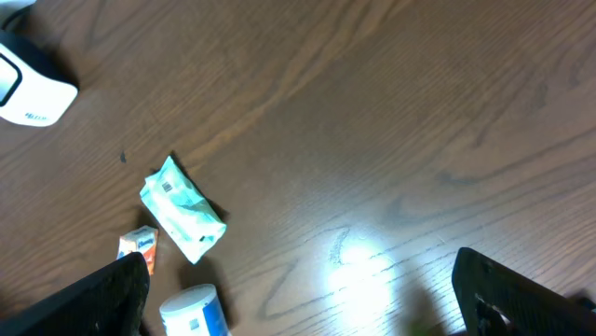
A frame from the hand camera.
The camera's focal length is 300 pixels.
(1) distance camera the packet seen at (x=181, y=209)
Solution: I'd say 410 mm.
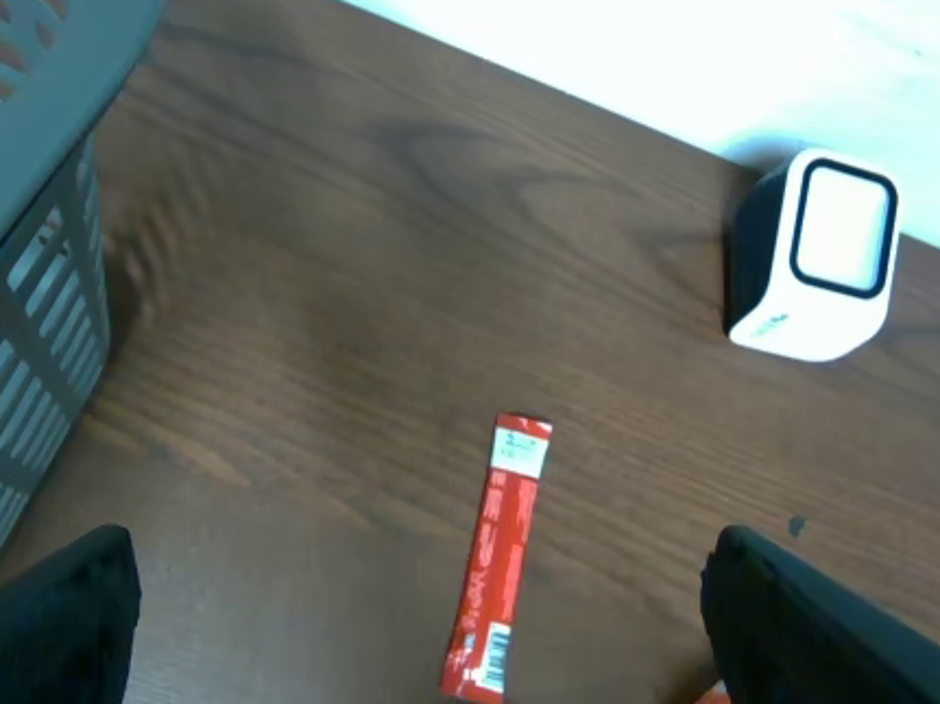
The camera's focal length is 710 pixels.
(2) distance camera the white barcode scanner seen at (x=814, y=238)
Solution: I'd say 453 mm.
